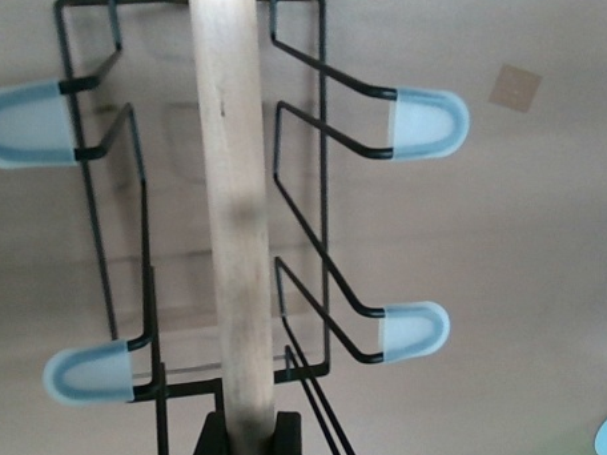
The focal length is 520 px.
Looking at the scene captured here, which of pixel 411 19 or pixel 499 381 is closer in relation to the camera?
pixel 411 19

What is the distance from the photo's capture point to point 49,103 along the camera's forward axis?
0.14 m

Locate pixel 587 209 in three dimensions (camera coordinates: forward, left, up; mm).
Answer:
(378, -205, 13)

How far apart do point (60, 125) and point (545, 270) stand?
0.36 meters

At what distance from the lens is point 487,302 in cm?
39.1

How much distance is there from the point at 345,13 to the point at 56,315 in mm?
250

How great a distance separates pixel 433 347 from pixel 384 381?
244 mm

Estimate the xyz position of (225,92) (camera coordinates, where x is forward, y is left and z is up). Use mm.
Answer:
(111, 17, 29)

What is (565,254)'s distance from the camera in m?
0.39

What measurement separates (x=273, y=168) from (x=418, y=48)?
0.11 meters

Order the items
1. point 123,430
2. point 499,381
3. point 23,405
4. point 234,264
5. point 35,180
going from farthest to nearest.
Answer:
point 499,381 > point 123,430 > point 23,405 > point 35,180 > point 234,264

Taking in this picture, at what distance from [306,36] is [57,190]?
0.16m

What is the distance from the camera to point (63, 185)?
11.31 inches

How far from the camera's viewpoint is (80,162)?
0.28m

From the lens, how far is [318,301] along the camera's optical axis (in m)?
0.36

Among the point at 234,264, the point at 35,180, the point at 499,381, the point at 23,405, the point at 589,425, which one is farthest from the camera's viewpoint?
the point at 589,425

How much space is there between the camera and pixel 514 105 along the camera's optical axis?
0.33 m

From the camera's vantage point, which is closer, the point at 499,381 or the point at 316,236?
the point at 316,236

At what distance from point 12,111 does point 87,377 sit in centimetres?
8.3

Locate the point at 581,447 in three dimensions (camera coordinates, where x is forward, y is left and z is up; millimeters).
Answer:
(486, -263, -209)

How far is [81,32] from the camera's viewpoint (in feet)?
0.85

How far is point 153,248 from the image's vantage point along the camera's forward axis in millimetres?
313

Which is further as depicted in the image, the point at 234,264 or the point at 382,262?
the point at 382,262
